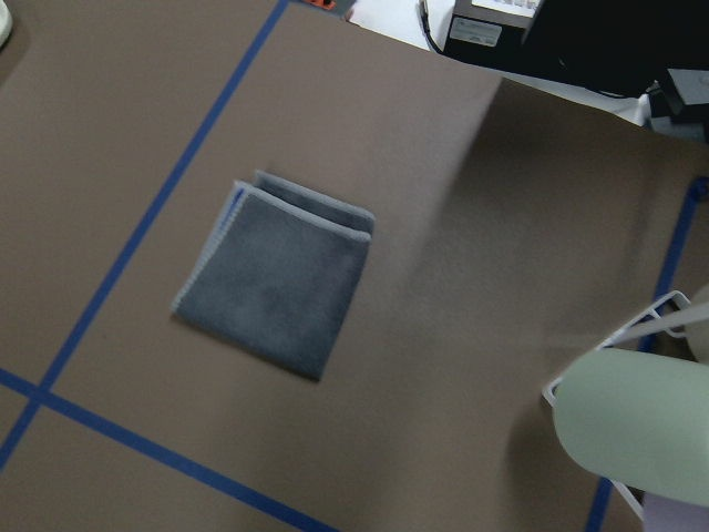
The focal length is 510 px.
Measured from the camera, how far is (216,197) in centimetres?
42.2

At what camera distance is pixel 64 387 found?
0.378 metres

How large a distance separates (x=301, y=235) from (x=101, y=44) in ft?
0.880

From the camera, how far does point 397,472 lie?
360 mm

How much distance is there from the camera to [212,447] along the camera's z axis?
365 mm

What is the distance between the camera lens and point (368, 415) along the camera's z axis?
37.2cm

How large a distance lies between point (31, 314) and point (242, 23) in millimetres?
309

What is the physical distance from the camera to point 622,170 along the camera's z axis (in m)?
0.428

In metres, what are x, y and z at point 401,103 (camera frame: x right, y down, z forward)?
(0.040, -0.140, 0.447)

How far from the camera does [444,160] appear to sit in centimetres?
43.1

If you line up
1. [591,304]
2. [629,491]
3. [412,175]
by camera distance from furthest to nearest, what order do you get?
[412,175], [591,304], [629,491]

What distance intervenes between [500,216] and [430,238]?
2.38 inches

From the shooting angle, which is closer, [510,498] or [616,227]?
[510,498]

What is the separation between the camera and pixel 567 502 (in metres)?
0.355

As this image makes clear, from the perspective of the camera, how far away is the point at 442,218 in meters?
0.416

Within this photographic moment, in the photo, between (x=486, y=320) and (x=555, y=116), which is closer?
(x=486, y=320)

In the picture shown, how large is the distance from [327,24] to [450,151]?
0.553 ft

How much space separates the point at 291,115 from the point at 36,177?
220 millimetres

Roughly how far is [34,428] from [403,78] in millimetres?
404

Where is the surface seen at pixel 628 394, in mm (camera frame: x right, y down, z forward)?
(140, 66, 262)

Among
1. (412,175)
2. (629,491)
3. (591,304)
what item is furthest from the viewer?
(412,175)

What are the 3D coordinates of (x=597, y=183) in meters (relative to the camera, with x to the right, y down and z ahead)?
(0.200, -0.067, 0.425)

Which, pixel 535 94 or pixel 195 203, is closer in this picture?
pixel 195 203
